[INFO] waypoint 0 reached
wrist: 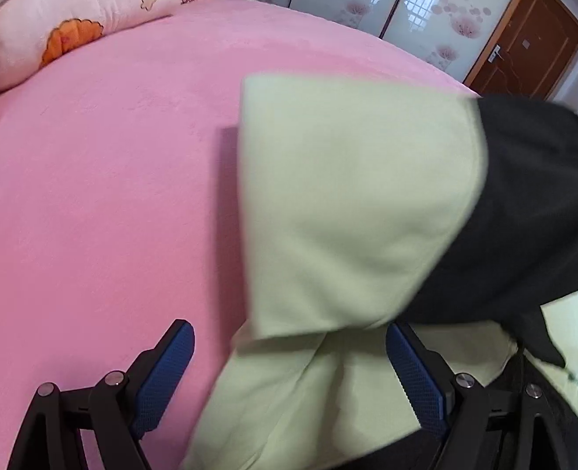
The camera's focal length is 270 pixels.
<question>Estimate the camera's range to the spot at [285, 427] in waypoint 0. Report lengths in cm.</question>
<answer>11.1 cm, roughly.</answer>
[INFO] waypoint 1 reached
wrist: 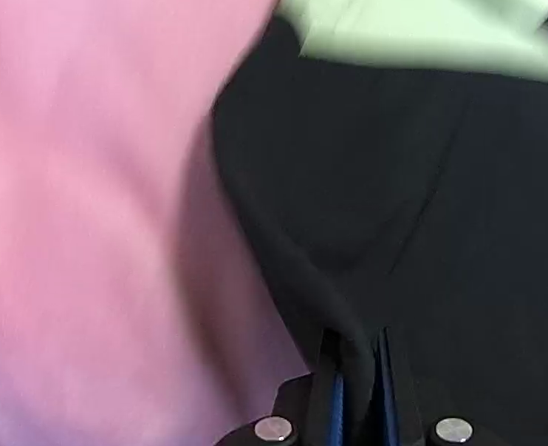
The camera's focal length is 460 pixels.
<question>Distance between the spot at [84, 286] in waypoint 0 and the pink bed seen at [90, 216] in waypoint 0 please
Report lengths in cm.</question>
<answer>It's about 5.6 cm.</answer>
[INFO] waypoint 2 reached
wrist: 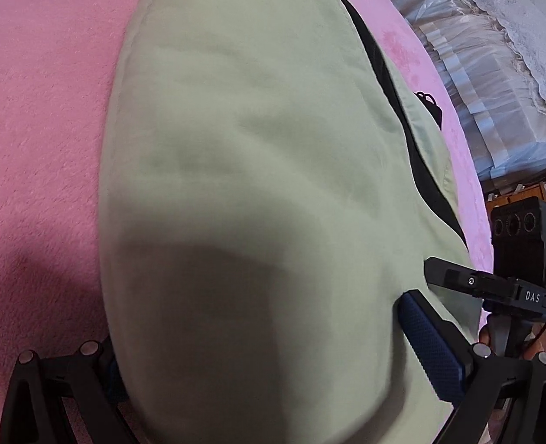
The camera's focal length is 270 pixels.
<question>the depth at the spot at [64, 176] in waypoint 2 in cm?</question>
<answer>Roughly 7.4 cm from the viewpoint.</answer>
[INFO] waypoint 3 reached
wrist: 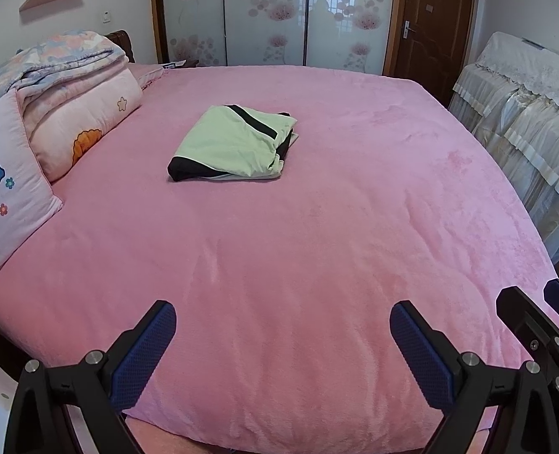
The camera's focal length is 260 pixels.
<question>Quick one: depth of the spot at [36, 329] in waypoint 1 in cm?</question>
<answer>The depth is 15.7 cm.</answer>
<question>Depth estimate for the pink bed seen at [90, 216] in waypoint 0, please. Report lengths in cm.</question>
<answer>About 15.7 cm.</answer>
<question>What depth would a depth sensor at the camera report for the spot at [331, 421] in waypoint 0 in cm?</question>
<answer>11.6 cm, roughly.</answer>
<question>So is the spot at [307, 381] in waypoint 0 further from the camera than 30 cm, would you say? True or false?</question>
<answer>False</answer>
